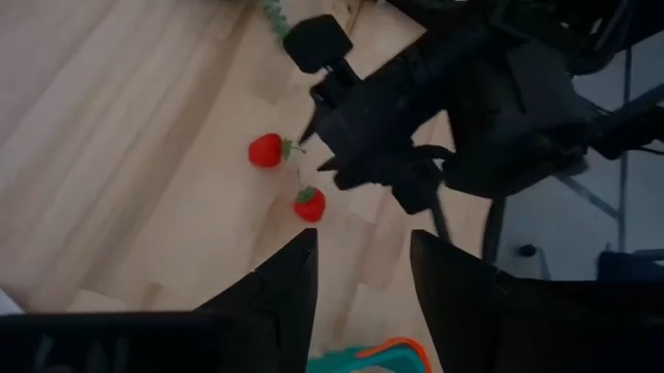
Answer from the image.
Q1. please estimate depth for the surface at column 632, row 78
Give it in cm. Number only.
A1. 244.2

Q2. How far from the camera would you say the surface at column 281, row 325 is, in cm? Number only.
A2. 6.1

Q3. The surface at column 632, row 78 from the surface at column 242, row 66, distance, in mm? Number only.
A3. 3136

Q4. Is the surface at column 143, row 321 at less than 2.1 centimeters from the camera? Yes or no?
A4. no

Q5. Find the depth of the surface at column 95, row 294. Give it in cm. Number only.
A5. 31.6

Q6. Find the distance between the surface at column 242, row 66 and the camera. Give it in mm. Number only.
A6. 427

